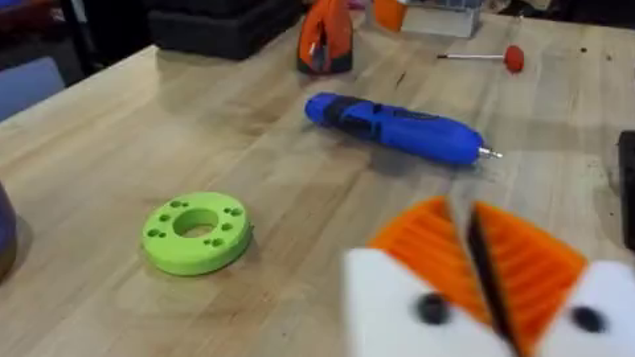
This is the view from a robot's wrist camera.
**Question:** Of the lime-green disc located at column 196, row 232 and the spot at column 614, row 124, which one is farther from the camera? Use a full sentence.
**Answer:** Between the spot at column 614, row 124 and the lime-green disc located at column 196, row 232, the more distant from the lens is the spot at column 614, row 124.

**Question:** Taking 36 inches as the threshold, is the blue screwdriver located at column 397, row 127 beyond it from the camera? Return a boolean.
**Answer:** False

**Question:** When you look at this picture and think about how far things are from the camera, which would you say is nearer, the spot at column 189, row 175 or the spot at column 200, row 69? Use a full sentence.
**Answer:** Looking at the spot at column 189, row 175 and the spot at column 200, row 69, what sits nearer the lens is the spot at column 189, row 175.

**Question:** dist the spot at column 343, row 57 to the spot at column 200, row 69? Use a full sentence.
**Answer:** The straight-line distance between the spot at column 343, row 57 and the spot at column 200, row 69 is 8.3 inches.

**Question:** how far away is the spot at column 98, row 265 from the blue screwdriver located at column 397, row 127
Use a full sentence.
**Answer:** The blue screwdriver located at column 397, row 127 and the spot at column 98, row 265 sit about 12.1 inches from each other.

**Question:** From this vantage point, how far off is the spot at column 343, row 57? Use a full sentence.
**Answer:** Along the camera's viewing axis, the spot at column 343, row 57 is 27.0 inches out.

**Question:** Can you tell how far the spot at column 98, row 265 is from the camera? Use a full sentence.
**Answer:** The distance from the camera to the spot at column 98, row 265 comes out to 15.9 inches.

